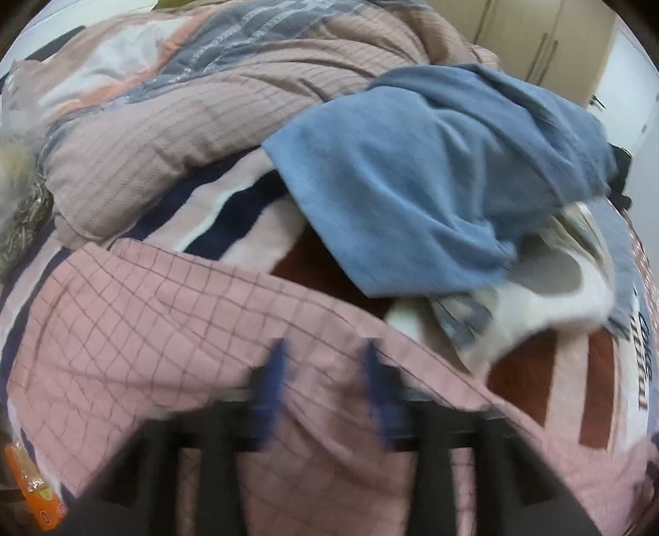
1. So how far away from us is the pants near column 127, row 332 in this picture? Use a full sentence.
The depth of the pants near column 127, row 332 is 0.120 meters.
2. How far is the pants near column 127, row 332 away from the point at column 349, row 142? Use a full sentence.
distance from the pants near column 127, row 332 to the point at column 349, row 142 is roughly 0.173 meters
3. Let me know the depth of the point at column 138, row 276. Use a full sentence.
By my estimate, the point at column 138, row 276 is 0.142 meters from the camera.
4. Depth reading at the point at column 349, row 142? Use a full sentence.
In this image, the depth of the point at column 349, row 142 is roughly 0.138 meters.
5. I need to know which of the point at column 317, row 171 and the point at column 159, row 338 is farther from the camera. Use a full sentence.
Between the point at column 317, row 171 and the point at column 159, row 338, the greater distance from the camera belongs to the point at column 317, row 171.
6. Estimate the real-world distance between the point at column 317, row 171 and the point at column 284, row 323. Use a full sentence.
Measured point to point, the point at column 317, row 171 and the point at column 284, row 323 are 0.090 meters apart.
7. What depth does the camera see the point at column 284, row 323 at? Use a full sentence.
In this image, the depth of the point at column 284, row 323 is roughly 0.133 meters.
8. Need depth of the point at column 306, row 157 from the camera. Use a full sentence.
Along the camera's viewing axis, the point at column 306, row 157 is 0.156 meters out.
